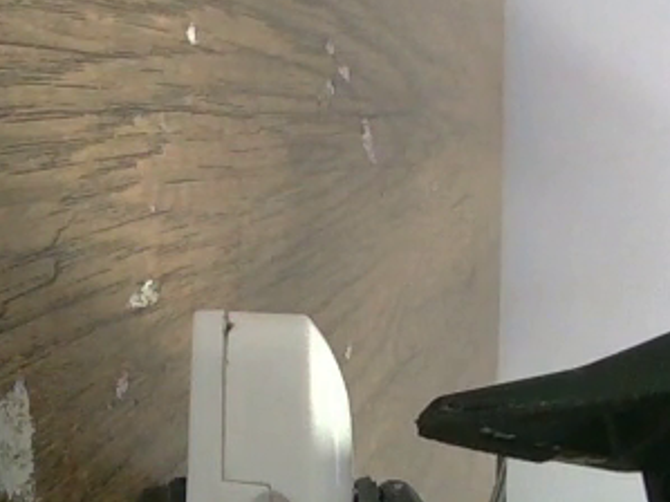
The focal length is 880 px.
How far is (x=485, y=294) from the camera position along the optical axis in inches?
24.55

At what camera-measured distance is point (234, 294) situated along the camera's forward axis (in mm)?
194

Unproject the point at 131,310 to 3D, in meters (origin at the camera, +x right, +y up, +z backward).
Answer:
(-0.035, -0.010, -0.151)

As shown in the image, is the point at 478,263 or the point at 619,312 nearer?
the point at 478,263

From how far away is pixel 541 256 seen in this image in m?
0.739

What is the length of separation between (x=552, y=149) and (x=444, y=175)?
304mm

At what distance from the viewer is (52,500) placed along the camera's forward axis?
0.427ft

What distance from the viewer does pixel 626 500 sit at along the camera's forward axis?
0.764 meters

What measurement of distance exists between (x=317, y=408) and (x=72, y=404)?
0.205ft

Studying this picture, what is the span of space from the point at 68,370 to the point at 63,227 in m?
0.022

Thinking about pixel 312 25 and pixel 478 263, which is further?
pixel 478 263

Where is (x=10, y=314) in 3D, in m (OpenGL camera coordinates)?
(-0.045, -0.009, -0.118)

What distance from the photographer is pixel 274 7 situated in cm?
21.3

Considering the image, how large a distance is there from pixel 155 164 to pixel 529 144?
606mm

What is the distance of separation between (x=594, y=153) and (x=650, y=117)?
5.0cm

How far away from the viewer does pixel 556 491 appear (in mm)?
779

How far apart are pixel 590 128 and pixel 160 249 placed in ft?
2.005

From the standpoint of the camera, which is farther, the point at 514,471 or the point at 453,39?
the point at 514,471

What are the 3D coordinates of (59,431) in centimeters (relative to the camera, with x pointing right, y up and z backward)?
(-4.2, -2.7, -13.1)

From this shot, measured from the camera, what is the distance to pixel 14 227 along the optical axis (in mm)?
118

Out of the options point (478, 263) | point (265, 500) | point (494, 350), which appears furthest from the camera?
point (494, 350)

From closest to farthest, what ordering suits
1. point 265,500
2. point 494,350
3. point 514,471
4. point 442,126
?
point 265,500 → point 442,126 → point 494,350 → point 514,471

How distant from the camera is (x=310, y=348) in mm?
89
